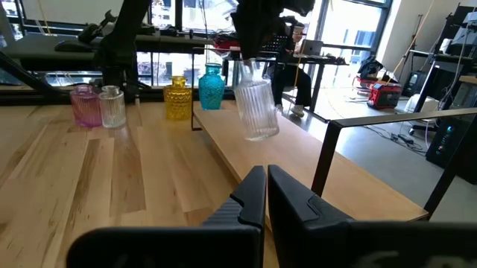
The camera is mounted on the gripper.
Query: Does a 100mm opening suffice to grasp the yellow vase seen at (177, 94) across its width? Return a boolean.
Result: true
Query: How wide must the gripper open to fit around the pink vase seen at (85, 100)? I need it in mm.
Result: Around 54mm across.
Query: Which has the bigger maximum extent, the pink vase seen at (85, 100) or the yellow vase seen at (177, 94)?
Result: I'd go with the yellow vase.
